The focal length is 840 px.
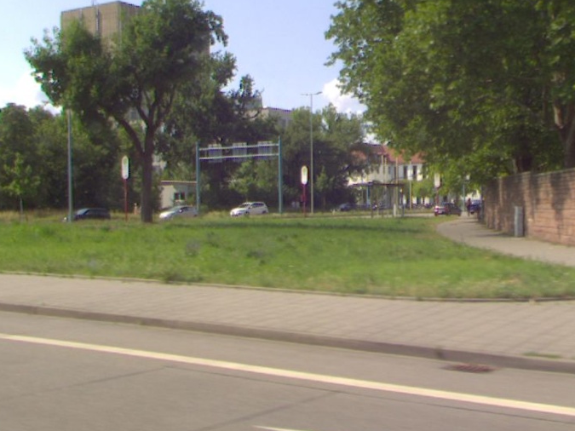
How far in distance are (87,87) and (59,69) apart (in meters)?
1.98

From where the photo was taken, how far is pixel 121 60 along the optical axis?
39259 millimetres

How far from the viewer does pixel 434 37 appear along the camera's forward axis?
2595cm

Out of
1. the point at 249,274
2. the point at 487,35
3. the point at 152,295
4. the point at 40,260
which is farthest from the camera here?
the point at 487,35

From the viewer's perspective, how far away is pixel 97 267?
1795 cm

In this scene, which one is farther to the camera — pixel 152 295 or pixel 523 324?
pixel 152 295

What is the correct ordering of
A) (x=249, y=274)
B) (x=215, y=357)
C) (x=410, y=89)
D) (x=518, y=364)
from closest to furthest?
1. (x=518, y=364)
2. (x=215, y=357)
3. (x=249, y=274)
4. (x=410, y=89)

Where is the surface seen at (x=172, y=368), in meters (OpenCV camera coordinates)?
(-1.17, 1.52, 8.76)

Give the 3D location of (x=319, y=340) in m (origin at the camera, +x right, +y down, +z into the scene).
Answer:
(0.41, 1.46, 10.16)

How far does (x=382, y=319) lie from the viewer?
1121cm

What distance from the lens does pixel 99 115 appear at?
39.3m

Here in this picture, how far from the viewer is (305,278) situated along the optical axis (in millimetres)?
14924

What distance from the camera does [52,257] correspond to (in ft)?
70.0

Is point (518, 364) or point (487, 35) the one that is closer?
point (518, 364)

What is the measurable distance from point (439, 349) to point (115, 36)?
33094mm

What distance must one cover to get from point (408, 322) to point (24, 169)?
2627 inches

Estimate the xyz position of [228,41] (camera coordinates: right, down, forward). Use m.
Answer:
(-2.77, -8.13, 40.81)

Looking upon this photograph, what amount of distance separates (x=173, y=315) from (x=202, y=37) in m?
28.8

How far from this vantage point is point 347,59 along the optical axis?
4387 cm

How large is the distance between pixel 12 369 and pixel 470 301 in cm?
670

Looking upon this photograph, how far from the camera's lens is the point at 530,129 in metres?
40.1

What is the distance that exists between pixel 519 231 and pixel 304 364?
2361cm

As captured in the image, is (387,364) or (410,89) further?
(410,89)
